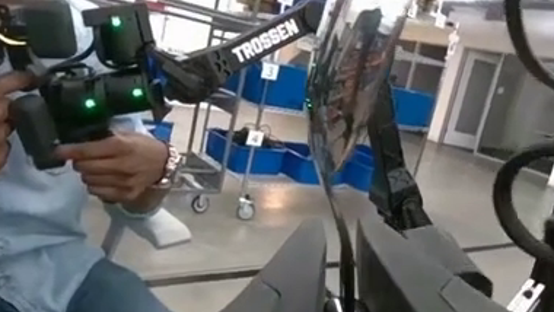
Q1. How much distance separates the camera from the point at x=12, y=91? Answer in mm. Return JSON.
A1. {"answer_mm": 361}

Q2. how far away is the point at x=64, y=279 from the point at x=372, y=311
Answer in mm. Return JSON.
A2. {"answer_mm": 670}

Q3. Would the point at x=445, y=143 be more than 6900 millimeters from the camera in this shot? Return JSON.
A3. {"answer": false}

Q4. Give me the depth of the point at x=372, y=311. Answer in mm. Return JSON.
A4. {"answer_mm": 82}

Q5. How far from the camera would you say the point at x=64, y=279 is? Answer in mm. Return JSON.
A5. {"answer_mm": 658}

Q6. What's the spatial distance between the point at x=489, y=142 and the point at x=2, y=255? Answer in mm. Return JSON.
A6. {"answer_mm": 4883}

